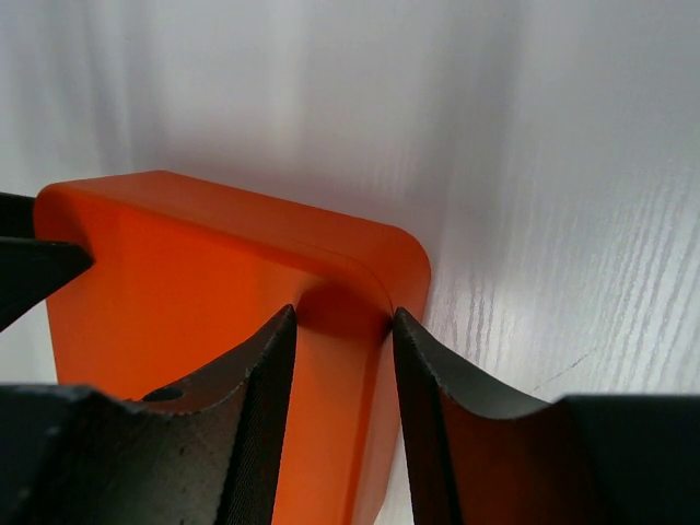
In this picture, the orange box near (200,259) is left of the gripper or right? Confirmed: left.
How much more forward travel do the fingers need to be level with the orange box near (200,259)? I'd say 0.9 inches.
